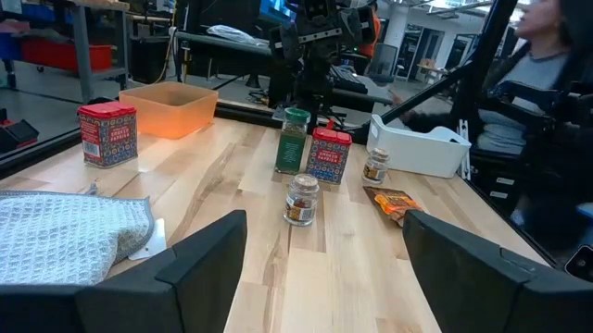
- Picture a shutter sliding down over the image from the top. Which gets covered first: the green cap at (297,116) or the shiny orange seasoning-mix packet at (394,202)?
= the green cap
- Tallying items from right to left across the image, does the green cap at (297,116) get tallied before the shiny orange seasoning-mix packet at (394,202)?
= no
